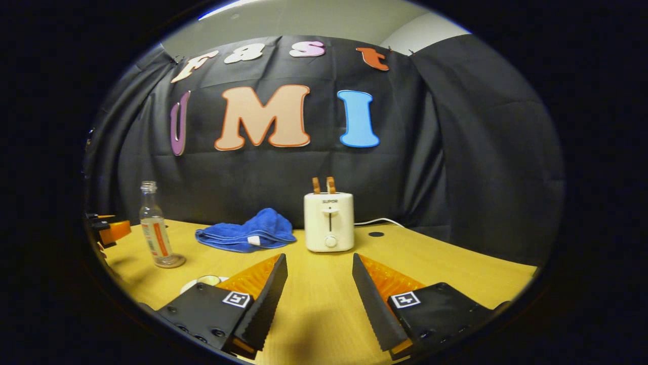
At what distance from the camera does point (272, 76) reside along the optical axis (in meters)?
0.592

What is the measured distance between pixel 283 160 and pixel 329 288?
0.519 meters

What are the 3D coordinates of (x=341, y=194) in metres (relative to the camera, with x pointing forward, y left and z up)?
(0.400, -0.040, -0.022)

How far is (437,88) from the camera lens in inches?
21.62

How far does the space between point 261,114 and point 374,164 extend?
1.705 ft

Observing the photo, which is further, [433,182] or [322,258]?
[433,182]

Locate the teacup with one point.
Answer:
(205,280)

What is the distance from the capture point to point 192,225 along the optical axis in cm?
53.4

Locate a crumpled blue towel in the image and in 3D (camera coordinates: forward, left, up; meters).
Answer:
(248,233), at (0.432, 0.229, -0.159)

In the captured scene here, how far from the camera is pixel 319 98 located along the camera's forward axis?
619mm

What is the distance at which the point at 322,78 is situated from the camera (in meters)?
0.623

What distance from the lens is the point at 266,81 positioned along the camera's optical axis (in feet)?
1.927

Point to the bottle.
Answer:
[154, 228]

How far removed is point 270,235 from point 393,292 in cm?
44.8

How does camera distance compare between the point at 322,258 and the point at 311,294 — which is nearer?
the point at 311,294

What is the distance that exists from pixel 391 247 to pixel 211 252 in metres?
0.496

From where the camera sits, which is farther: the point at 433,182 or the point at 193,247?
the point at 433,182

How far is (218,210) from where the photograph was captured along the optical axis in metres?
0.592

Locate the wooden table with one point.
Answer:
[455,263]

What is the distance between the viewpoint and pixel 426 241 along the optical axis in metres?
0.402

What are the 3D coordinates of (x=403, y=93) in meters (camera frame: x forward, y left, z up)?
(0.643, -0.402, 0.540)

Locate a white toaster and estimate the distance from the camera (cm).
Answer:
[329, 220], 39.0 cm
